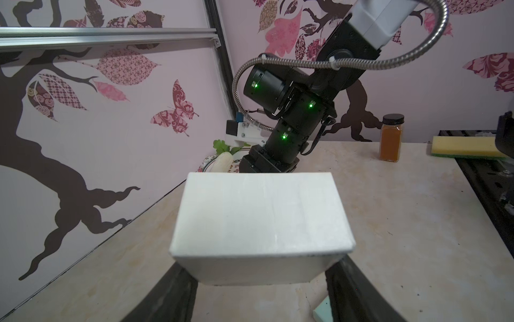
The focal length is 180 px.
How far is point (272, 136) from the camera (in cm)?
28.9
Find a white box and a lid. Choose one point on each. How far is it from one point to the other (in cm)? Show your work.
White box: pixel (263, 229), depth ≈ 6.6 cm
Lid: pixel (391, 119), depth ≈ 43.4 cm
Offset in the image plane ≈ 33.5 cm
Depth offset = 43.4 - 6.6 = 36.8 cm
Straight-line distance = √(offset in the image plane² + depth offset²) = √(33.5² + 36.8²) = 49.8 cm
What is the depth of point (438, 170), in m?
0.41
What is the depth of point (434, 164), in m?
0.43
